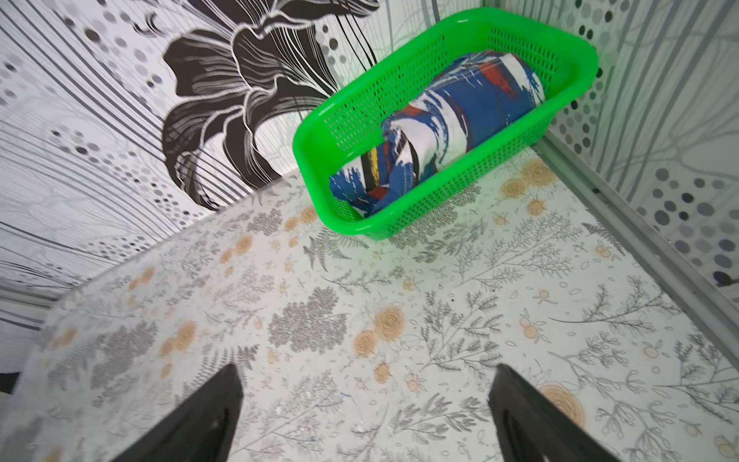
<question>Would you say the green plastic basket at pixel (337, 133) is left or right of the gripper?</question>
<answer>Left.</answer>
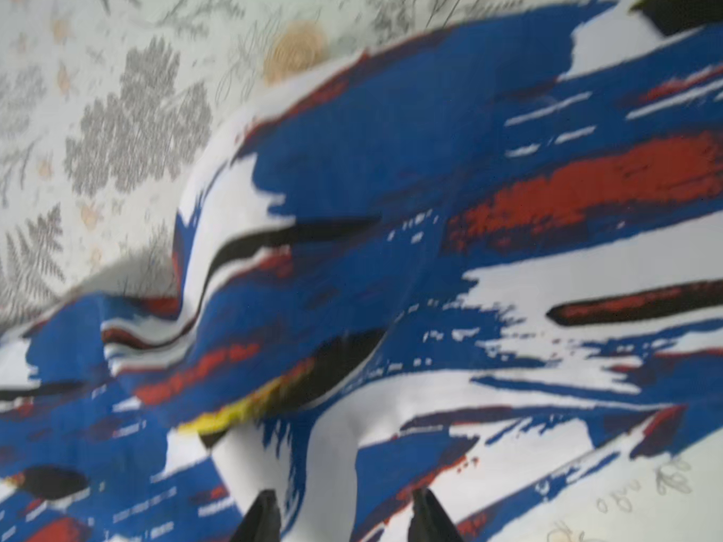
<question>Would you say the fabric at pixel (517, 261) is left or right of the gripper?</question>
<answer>Right.</answer>
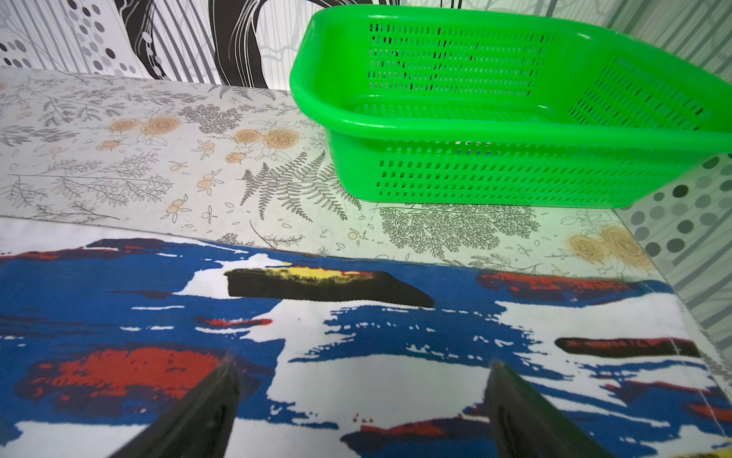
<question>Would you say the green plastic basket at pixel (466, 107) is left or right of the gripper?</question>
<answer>Right.</answer>
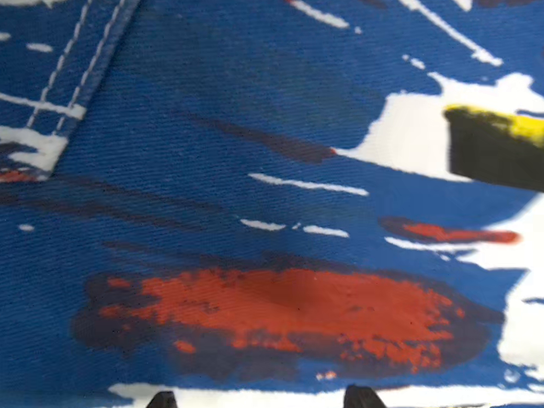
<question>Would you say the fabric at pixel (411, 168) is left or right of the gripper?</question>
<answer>Right.</answer>
